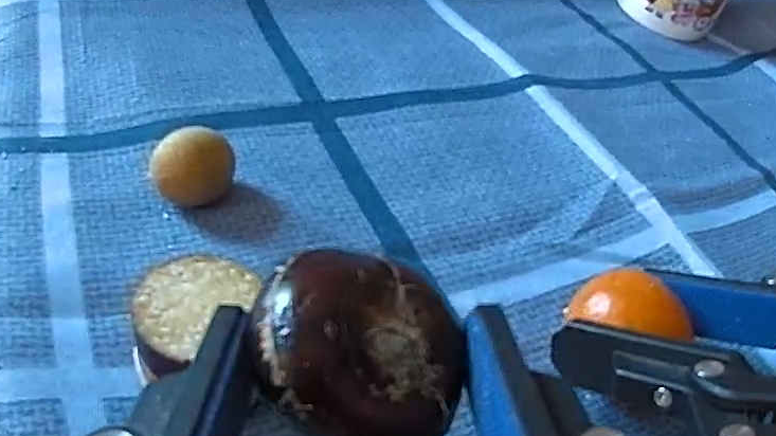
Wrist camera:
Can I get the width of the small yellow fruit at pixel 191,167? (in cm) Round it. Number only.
3
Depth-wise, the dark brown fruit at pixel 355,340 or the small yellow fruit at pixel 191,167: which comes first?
dark brown fruit
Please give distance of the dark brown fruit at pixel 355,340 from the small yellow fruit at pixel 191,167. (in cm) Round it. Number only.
11
